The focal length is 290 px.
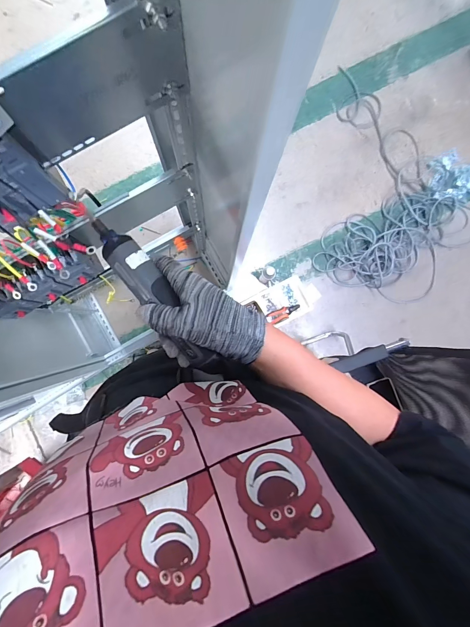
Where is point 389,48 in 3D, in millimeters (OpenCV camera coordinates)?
(632, -1091, 1291)

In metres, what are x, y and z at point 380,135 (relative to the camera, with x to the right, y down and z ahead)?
(0.614, -0.757, 1.317)

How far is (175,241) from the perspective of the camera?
2.960 feet

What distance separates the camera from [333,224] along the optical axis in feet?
4.356

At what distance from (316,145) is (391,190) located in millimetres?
372

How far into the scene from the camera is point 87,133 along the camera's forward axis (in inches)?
15.34

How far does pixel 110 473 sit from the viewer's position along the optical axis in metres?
0.169

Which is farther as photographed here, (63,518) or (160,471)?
(160,471)

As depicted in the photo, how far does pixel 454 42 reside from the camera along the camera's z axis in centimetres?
125.7

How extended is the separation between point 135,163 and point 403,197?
1201 millimetres

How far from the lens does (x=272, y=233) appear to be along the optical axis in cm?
128.5

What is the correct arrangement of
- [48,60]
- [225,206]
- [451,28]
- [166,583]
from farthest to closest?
1. [451,28]
2. [225,206]
3. [48,60]
4. [166,583]

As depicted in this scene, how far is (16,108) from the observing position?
1.008 ft

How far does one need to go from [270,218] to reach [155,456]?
120.0 centimetres

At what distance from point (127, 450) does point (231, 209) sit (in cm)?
93.2

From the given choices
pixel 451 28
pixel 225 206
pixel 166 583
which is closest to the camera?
pixel 166 583

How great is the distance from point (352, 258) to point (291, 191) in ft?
1.280

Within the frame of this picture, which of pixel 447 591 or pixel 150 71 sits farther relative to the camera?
pixel 150 71

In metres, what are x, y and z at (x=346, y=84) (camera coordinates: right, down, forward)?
(0.472, -0.979, 1.320)

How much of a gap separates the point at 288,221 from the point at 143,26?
1.022m

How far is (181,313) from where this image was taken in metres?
0.256

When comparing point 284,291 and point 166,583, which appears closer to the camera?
point 166,583

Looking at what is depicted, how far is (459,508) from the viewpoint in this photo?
0.712ft
